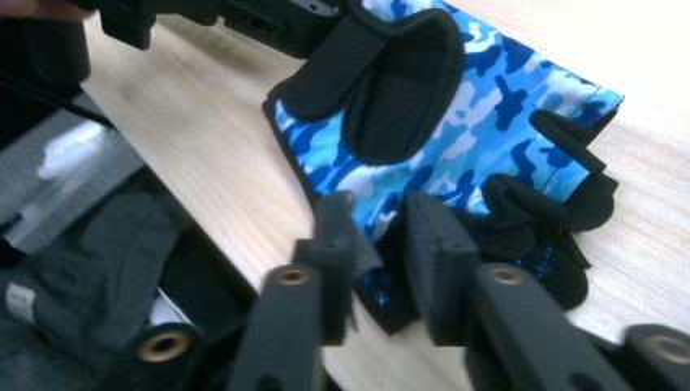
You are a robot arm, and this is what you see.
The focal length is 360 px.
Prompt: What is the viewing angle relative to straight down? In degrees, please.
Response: 30°

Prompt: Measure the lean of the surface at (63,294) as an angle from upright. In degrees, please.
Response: 76°

